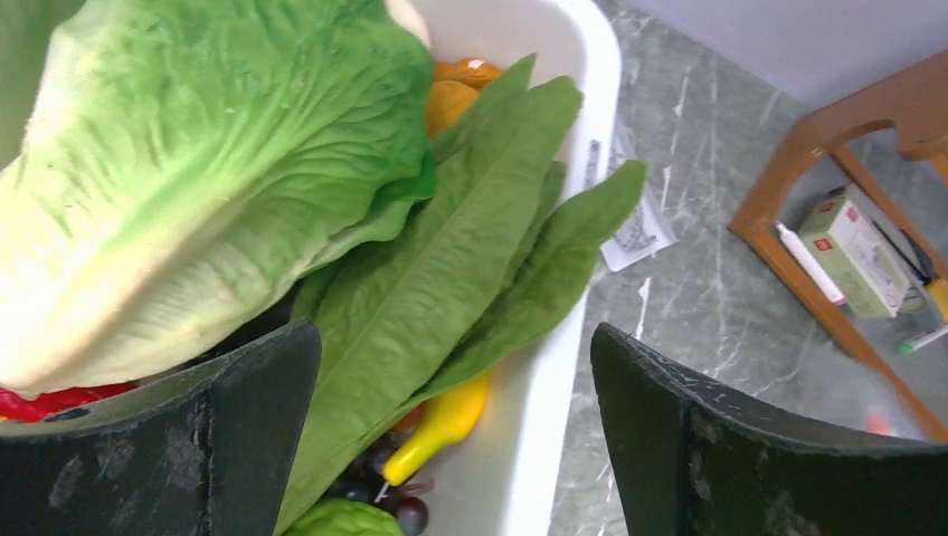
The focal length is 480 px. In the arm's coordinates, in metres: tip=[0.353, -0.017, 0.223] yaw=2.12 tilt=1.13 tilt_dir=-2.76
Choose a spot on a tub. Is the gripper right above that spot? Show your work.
Tub: pixel (593, 56)
Where the gripper would land: (418, 338)
Offset right in the image ≈ 0.099 m
Offset up in the image ≈ 0.163 m
Image right, in the arm's axes = (cos(yaw), sin(yaw)) = (cos(2.12), sin(2.12)) = (-0.522, 0.853)
Image up, in the arm's axes = (-sin(yaw), cos(yaw)) = (-0.853, -0.522)
Move = offset right · image right + offset up · image up = 0.099 · (-0.522, 0.853) + 0.163 · (-0.853, -0.522) = (-0.191, -0.001) m
New position = tip + move = (0.353, -0.017) + (-0.191, -0.001) = (0.162, -0.018) m
Distance to move = √((-0.191)² + (-0.001)²) = 0.191 m
Lined up (within 0.02 m)? 0.191 ≥ 0.02, so no
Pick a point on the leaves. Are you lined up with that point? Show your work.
Leaves: pixel (447, 279)
Where the gripper would land: (418, 338)
Offset right in the image ≈ 0.011 m
Offset up in the image ≈ 0.024 m
Image right, in the arm's axes = (cos(yaw), sin(yaw)) = (cos(2.12), sin(2.12)) = (-0.522, 0.853)
Image up, in the arm's axes = (-sin(yaw), cos(yaw)) = (-0.853, -0.522)
Move = offset right · image right + offset up · image up = 0.011 · (-0.522, 0.853) + 0.024 · (-0.853, -0.522) = (-0.026, -0.003) m
New position = tip + move = (0.353, -0.017) + (-0.026, -0.003) = (0.327, -0.020) m
Distance to move = √((-0.026)² + (-0.003)²) = 0.026 m
Lined up (within 0.02 m)? 0.026 ≥ 0.02, so no
